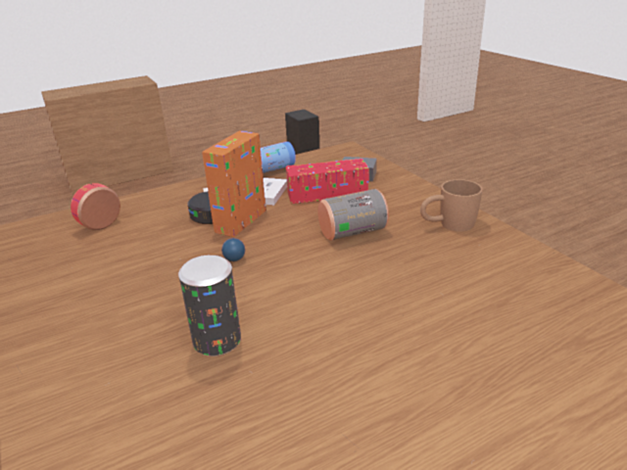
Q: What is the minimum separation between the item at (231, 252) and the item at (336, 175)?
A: 202 mm.
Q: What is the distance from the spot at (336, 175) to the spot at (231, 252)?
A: 301 mm.
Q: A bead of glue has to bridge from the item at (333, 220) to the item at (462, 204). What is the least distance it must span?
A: 59 mm.
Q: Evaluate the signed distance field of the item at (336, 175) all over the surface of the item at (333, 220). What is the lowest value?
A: 95 mm.
